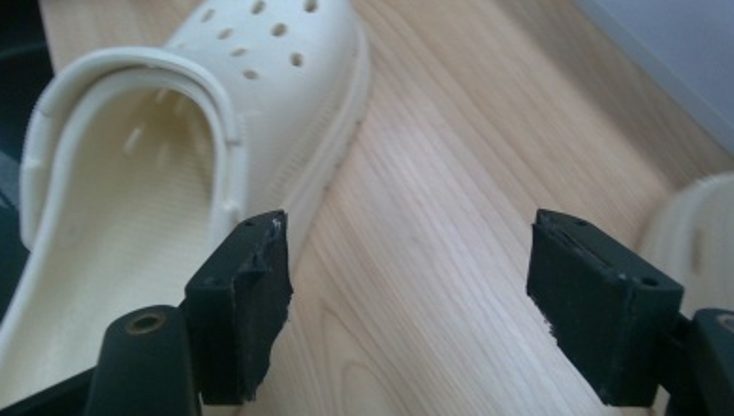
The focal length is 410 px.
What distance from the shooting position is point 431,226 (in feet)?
0.699

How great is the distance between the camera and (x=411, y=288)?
200 mm

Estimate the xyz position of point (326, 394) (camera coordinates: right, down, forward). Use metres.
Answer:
(-0.018, 0.084, 0.183)

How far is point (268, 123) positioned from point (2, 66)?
12.08 inches

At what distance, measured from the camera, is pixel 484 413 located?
174 mm

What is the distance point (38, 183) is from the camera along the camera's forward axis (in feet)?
0.503

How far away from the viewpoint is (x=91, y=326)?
0.566 feet

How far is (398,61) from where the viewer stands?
0.263 metres

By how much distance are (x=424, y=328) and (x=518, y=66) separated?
0.172 meters

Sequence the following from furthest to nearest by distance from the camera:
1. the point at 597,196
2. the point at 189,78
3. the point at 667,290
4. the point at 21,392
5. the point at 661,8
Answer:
the point at 661,8 > the point at 597,196 > the point at 21,392 > the point at 189,78 > the point at 667,290

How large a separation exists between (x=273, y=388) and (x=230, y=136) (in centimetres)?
11.9

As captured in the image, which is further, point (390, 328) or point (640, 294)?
point (390, 328)

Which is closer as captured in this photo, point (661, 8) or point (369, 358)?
point (369, 358)

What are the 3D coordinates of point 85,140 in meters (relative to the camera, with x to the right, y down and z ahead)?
(-0.106, -0.025, 0.155)

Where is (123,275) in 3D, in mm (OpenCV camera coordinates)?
(-109, 30, 183)

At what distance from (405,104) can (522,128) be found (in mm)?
70

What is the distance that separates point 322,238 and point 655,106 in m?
0.206

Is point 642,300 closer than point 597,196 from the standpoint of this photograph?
Yes

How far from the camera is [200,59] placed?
13.4 centimetres

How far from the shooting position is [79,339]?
0.170 metres

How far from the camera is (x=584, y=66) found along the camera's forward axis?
0.250m

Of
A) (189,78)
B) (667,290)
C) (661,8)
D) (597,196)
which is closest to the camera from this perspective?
(667,290)
